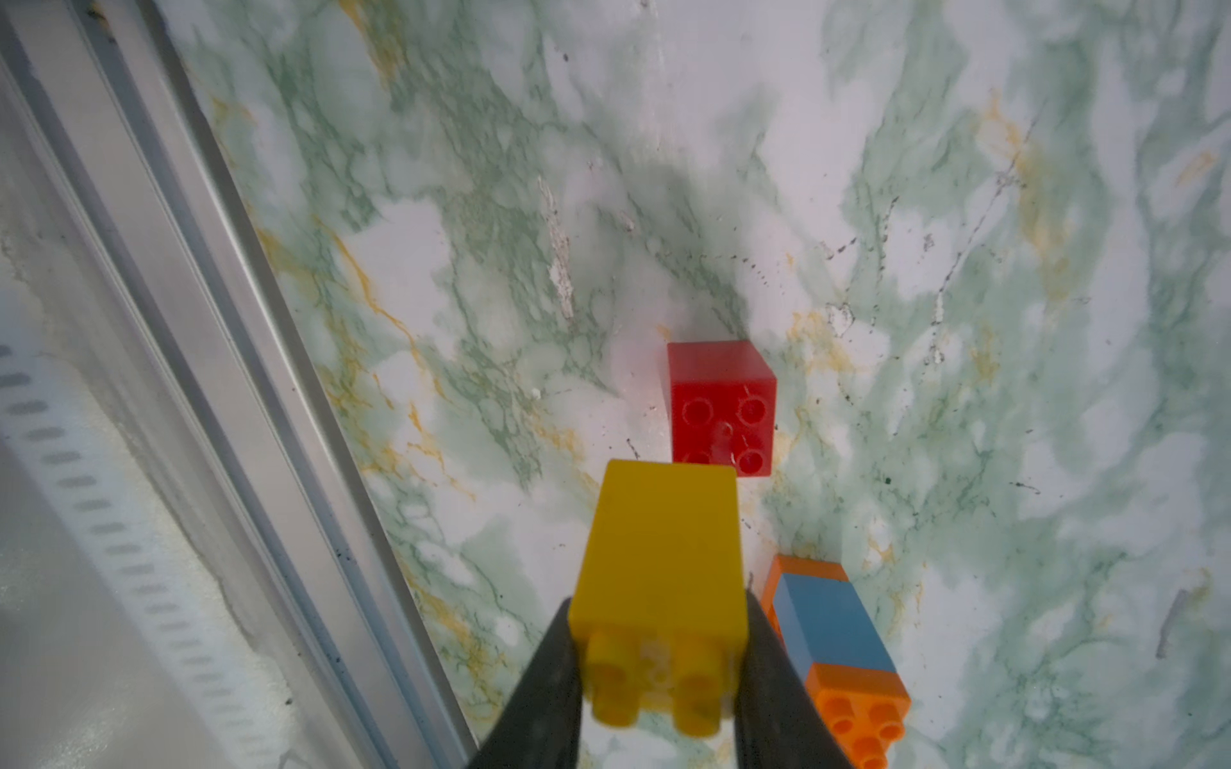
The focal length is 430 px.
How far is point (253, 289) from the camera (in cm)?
15.5
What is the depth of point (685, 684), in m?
0.074
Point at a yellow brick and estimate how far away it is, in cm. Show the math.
Position in the image: (660, 610)
Opposite edges: (575, 593), (746, 603)
Apparent size = √((746 − 575)² + (603 − 593)²) = 171 px
Physical size ≈ 3.1 cm
Distance from the camera = focal length × physical size / apparent size = 430 × 3.1 / 171 = 7.8 cm
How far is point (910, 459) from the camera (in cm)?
18.0
